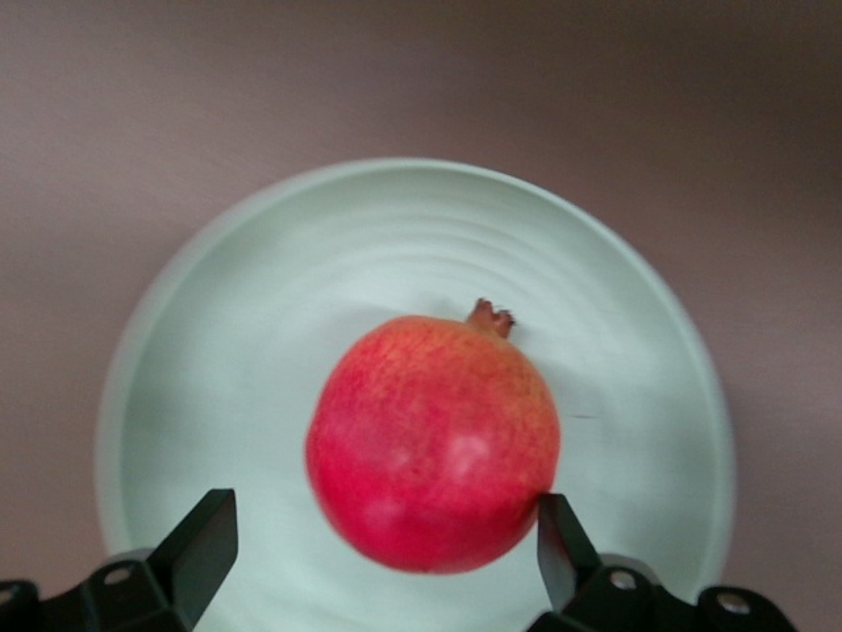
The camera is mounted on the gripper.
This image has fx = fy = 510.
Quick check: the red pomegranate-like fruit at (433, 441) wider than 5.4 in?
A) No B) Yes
A
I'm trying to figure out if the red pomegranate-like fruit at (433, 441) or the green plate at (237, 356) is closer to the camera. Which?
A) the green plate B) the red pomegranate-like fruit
B
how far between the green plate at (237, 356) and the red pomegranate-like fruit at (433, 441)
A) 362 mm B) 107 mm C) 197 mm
B
